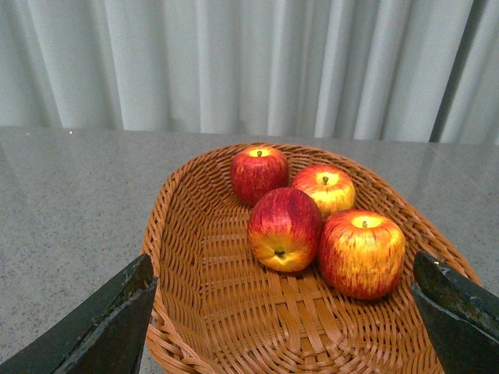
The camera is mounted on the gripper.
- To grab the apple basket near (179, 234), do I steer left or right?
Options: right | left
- left
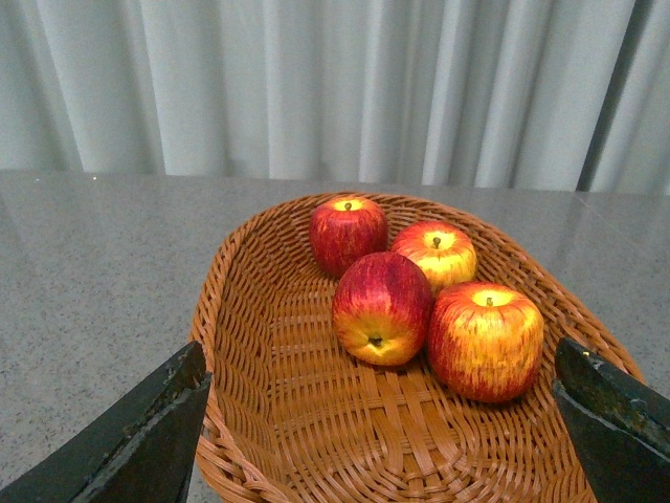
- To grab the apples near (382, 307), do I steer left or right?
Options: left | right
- right
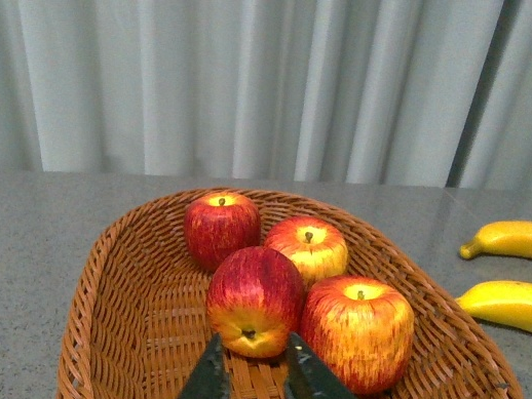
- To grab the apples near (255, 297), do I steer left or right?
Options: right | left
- right
